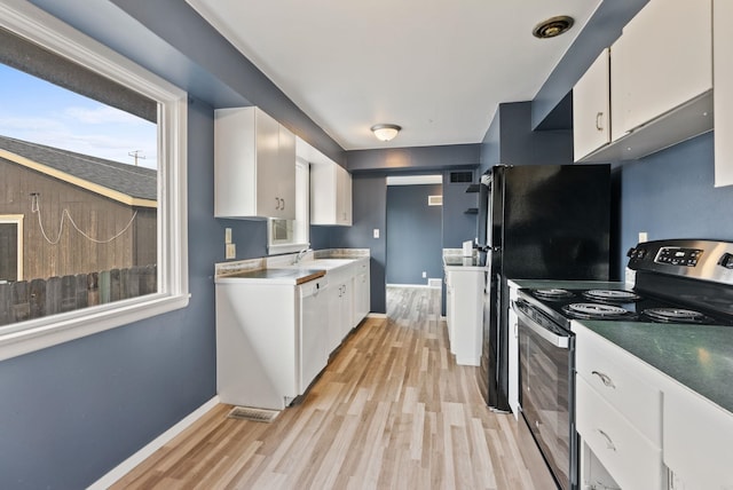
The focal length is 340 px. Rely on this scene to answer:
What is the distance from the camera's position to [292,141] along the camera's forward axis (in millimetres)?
2914

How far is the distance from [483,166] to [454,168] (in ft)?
2.23

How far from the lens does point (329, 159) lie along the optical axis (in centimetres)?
409

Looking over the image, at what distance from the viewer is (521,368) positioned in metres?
1.87

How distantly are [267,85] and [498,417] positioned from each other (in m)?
2.85

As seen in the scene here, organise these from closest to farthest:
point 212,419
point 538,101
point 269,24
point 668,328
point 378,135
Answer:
point 668,328 < point 269,24 < point 212,419 < point 538,101 < point 378,135

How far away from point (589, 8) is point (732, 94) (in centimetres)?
117

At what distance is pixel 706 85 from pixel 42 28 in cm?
233

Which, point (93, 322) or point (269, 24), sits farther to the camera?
point (269, 24)

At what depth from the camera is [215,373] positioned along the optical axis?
7.94 feet

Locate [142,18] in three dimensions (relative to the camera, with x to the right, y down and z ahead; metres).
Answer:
(-0.94, -0.95, 1.43)

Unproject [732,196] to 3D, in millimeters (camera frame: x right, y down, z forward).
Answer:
(1408, -187, 1312)

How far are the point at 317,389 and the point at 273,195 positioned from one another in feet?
5.06

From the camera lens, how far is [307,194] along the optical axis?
171 inches

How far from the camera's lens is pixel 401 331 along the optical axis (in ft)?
14.0

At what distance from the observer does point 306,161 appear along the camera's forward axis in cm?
427

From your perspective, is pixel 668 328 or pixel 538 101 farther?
pixel 538 101

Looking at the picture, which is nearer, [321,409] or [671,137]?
[671,137]

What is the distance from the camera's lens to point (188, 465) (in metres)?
1.78

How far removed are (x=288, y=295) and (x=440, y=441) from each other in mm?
1291

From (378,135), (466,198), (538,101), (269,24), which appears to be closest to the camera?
(269,24)

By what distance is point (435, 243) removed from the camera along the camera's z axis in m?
7.34

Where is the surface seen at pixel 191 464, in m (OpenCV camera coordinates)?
(-0.92, 1.15, 1.79)
